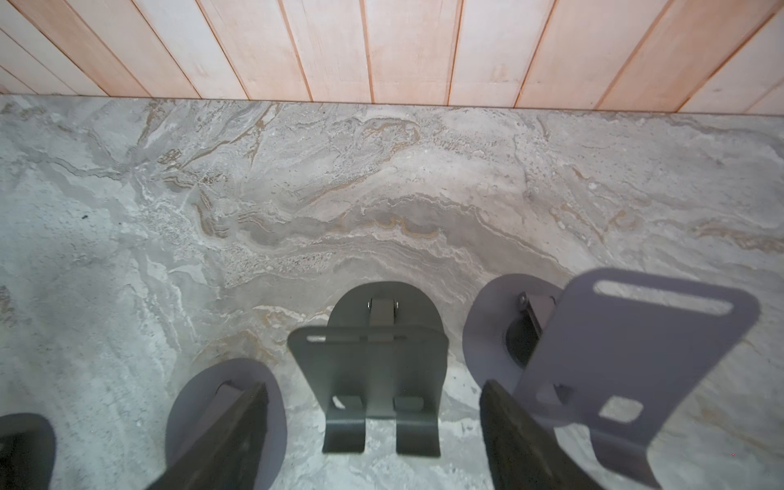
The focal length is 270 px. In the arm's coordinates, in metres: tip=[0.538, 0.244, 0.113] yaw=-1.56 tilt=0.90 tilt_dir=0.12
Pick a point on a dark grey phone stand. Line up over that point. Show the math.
Dark grey phone stand: pixel (371, 361)
Where the gripper would land: (384, 394)
Gap right in the image ≈ -0.003 m
Gap up in the image ≈ 0.011 m
Image right, in the arm's axes = (cos(yaw), sin(yaw)) = (cos(-1.56), sin(-1.56)) = (0.011, -1.000)
Image up, in the arm's axes = (-sin(yaw), cos(yaw)) = (1.000, 0.011)
Move = gap right × image right + gap up × image up = -0.003 × (0.011, -1.000) + 0.011 × (1.000, 0.011) = (0.011, 0.003) m
New position = tip + move = (0.538, 0.244) + (0.011, 0.003) = (0.549, 0.247) m
Length of the move = √(0.011² + 0.003²) = 0.011 m
Lined up before moving (within 0.02 m)? 0.011 < 0.02, so yes
